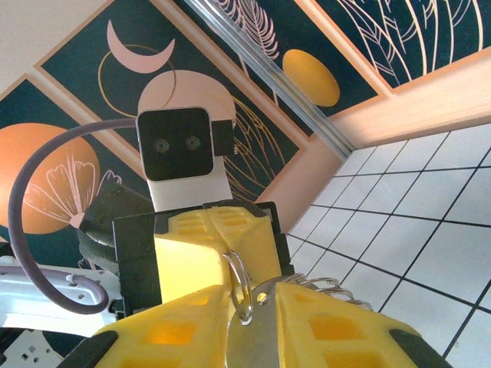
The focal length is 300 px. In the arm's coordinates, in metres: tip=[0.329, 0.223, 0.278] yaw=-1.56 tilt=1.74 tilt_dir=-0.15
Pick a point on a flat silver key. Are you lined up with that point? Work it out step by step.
Flat silver key: at (253, 337)
Going straight down, the gripper lands: below the image
Error right in the image ≈ -0.014 m
Error up in the image ≈ 0.007 m
Image right, in the arm's axes = (cos(yaw), sin(yaw)) = (cos(-1.56), sin(-1.56)) = (0.011, -1.000)
Image up, in the arm's axes = (-sin(yaw), cos(yaw)) = (1.000, 0.011)
Move = error right * image right + error up * image up = -0.014 * (0.011, -1.000) + 0.007 * (1.000, 0.011) = (0.007, 0.014) m
Goal = tip + move = (0.329, 0.223) + (0.007, 0.014) = (0.336, 0.237) m
Length of the move = sqrt(0.007^2 + 0.014^2) = 0.016 m
Lined up (within 0.02 m)? 0.016 < 0.02, so yes
